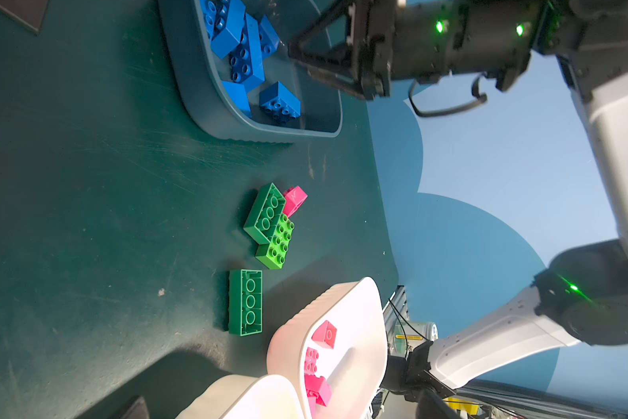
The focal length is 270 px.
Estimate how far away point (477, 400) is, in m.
0.669
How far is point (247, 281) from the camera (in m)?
0.283
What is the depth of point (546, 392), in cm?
64.3
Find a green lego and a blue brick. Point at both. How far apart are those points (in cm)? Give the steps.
Green lego: at (246, 280), depth ~ 28.2 cm
Blue brick: at (230, 17), depth ~ 26.9 cm
Difference across the image ~ 25.1 cm
Depth difference = 28.2 - 26.9 = 1.3 cm
Total distance = sqrt(difference across the image**2 + depth difference**2) = sqrt(25.1**2 + 1.3**2) = 25.1 cm
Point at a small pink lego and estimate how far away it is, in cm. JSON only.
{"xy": [296, 195], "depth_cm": 34.6}
